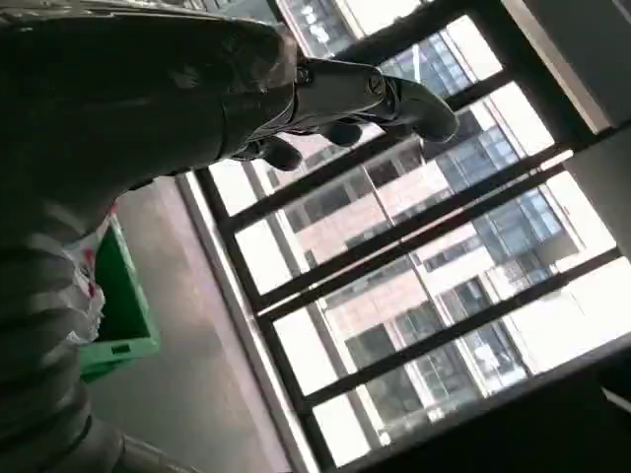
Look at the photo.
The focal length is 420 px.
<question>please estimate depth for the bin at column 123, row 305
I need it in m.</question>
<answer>The bin at column 123, row 305 sits about 0.44 m away.</answer>
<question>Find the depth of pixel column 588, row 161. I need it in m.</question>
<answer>Depth: 1.76 m.</answer>
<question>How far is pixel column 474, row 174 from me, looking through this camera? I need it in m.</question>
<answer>I'd say 2.20 m.</answer>
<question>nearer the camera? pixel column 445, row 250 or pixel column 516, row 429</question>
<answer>pixel column 516, row 429</answer>
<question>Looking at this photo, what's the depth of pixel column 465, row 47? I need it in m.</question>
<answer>Roughly 2.29 m.</answer>
